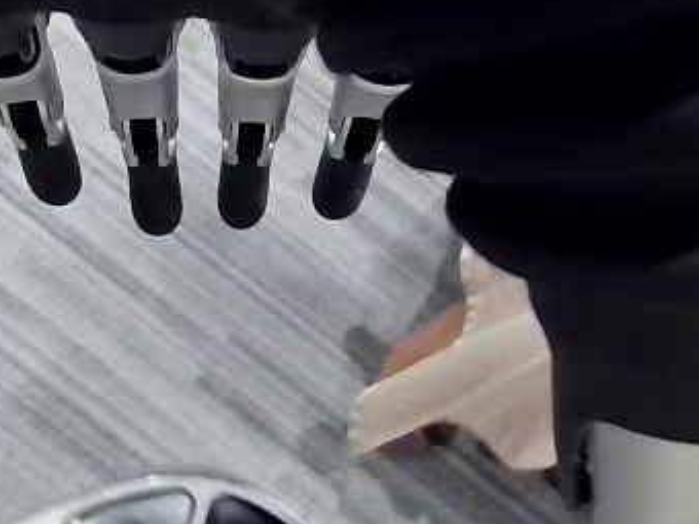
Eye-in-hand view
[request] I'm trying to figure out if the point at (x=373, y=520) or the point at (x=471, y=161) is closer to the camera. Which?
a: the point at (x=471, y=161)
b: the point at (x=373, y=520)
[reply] a
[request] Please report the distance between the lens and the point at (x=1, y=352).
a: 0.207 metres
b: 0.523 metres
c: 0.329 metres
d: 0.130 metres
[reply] b
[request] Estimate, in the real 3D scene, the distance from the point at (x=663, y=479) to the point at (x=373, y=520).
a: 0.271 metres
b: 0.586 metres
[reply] b
